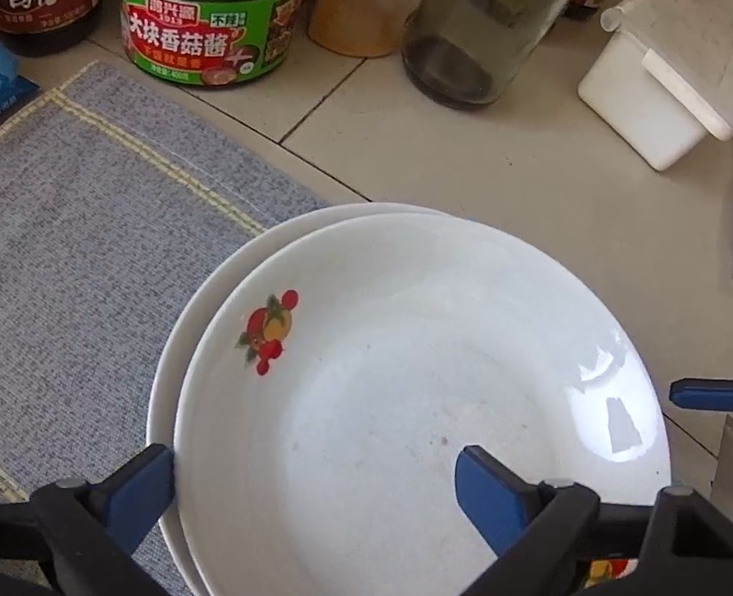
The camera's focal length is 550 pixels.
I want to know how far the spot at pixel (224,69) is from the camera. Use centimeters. 25.3 cm
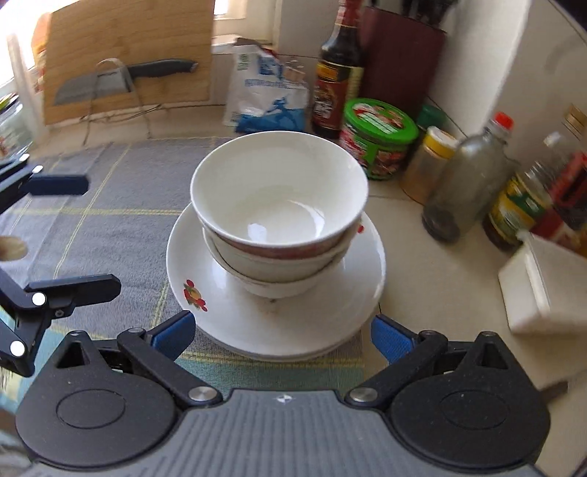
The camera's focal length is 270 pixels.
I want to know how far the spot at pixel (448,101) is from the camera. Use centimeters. 29.9 cm
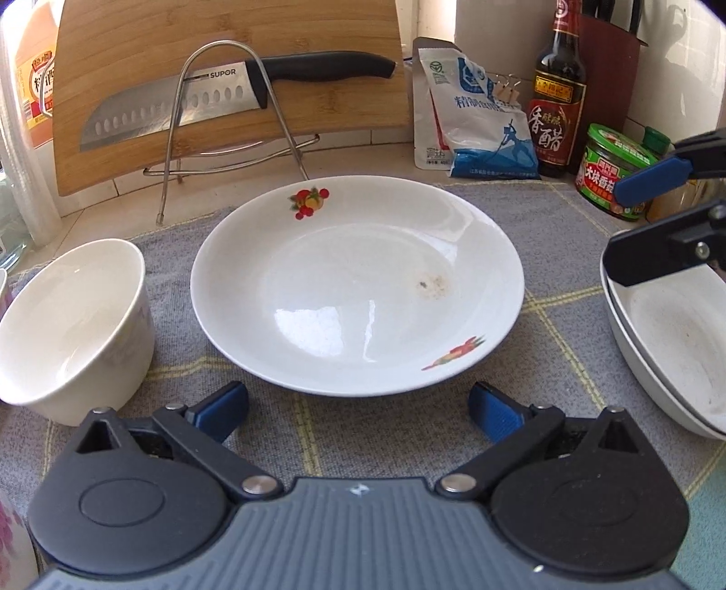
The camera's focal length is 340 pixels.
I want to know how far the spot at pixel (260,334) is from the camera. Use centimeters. 16.5 cm
